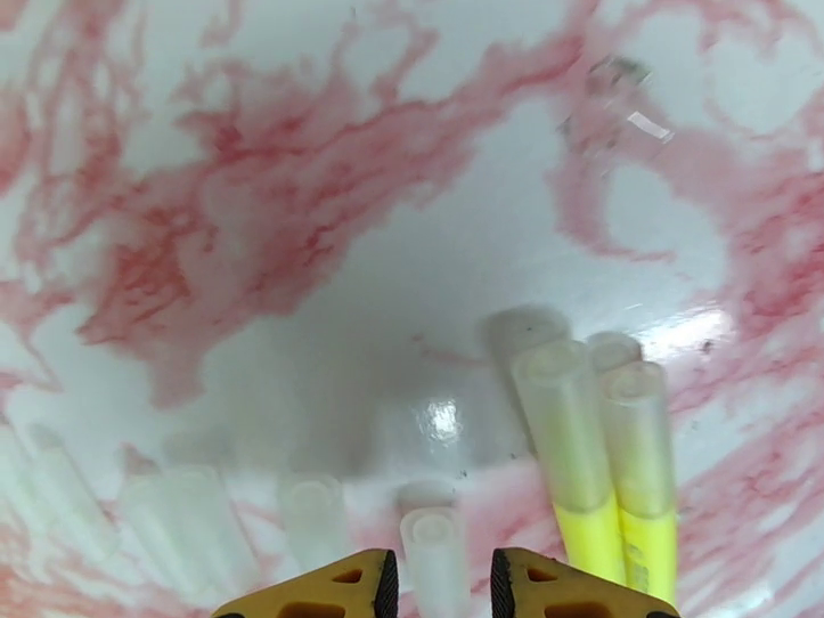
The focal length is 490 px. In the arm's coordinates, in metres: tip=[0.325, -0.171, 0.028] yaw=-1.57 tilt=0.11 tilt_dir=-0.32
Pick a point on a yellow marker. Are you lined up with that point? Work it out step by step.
Yellow marker: pixel (634, 399)
Spot straight below the gripper: (452, 499)
Error right in the picture: about 0.035 m
Error up in the picture: about 0.032 m
Picture right, in the arm's axes = (cos(yaw), sin(yaw)) = (cos(-1.57), sin(-1.57)) = (0.001, -1.000)
Picture up, in the arm's axes = (-sin(yaw), cos(yaw)) = (1.000, 0.001)
Move = error right * picture right + error up * picture up = 0.035 * (0.001, -1.000) + 0.032 * (1.000, 0.001) = (0.032, -0.035) m
Target = tip + move = (0.325, -0.171) + (0.032, -0.035) = (0.357, -0.206) m
Length of the move = sqrt(0.032^2 + (-0.035)^2) = 0.047 m
Lined up (within 0.02 m)? 0.047 >= 0.02, so no
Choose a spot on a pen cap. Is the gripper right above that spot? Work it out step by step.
Pen cap: pixel (555, 380)
Spot straight below the gripper: (452, 499)
Error right in the picture: about 0.019 m
Error up in the picture: about 0.034 m
Picture right, in the arm's axes = (cos(yaw), sin(yaw)) = (cos(-1.57), sin(-1.57)) = (0.001, -1.000)
Picture up, in the arm's axes = (-sin(yaw), cos(yaw)) = (1.000, 0.001)
Move = error right * picture right + error up * picture up = 0.019 * (0.001, -1.000) + 0.034 * (1.000, 0.001) = (0.034, -0.019) m
Target = tip + move = (0.325, -0.171) + (0.034, -0.019) = (0.359, -0.190) m
Length of the move = sqrt(0.034^2 + (-0.019)^2) = 0.039 m
Lined up (within 0.02 m)? 0.039 >= 0.02, so no
